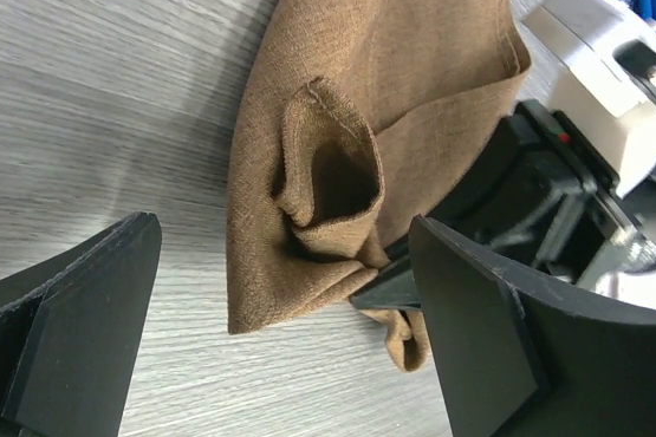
1. Are the gripper fingertips closer than 7 centimeters to the tan-brown cloth napkin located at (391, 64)? (Y/N)
N
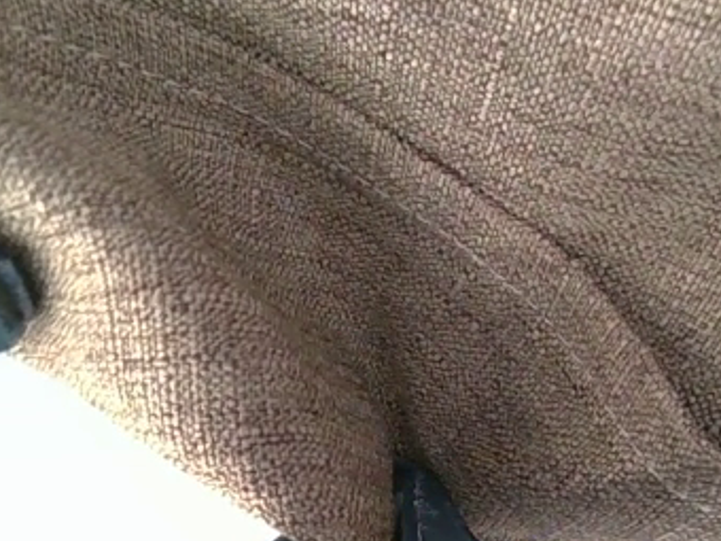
2. Are the gripper fingertips closer than 4 centimeters to the tan-brown cloth napkin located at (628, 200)? (Y/N)
N
